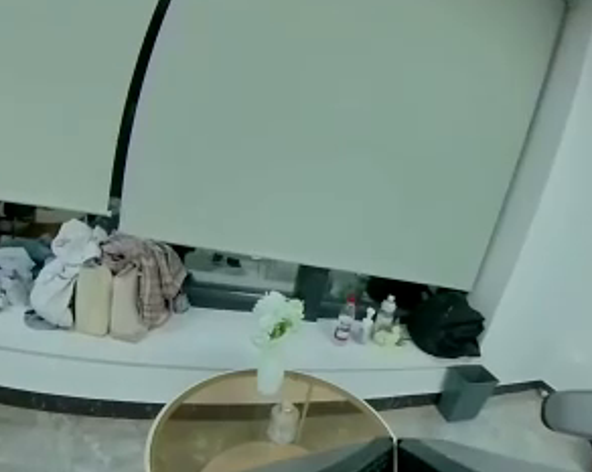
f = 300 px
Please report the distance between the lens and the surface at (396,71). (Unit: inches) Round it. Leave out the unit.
46
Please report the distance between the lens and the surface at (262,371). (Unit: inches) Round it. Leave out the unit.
32
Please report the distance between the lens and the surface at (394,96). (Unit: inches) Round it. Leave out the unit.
47
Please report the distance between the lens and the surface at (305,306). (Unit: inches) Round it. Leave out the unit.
56
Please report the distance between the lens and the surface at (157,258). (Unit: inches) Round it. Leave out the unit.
45
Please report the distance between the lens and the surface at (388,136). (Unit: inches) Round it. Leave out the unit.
49
